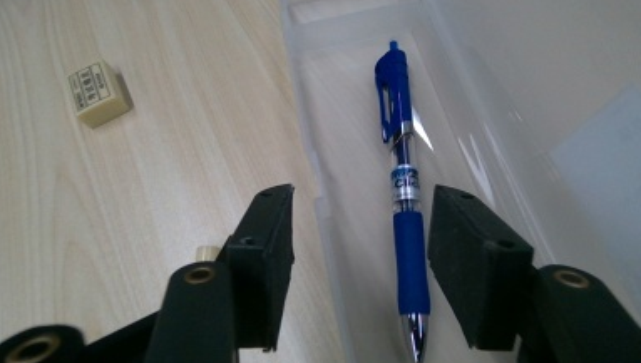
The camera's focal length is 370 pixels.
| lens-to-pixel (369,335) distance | 136 mm |
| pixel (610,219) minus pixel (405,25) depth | -101 mm |
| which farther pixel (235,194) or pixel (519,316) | pixel (235,194) |
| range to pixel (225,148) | 180 mm |
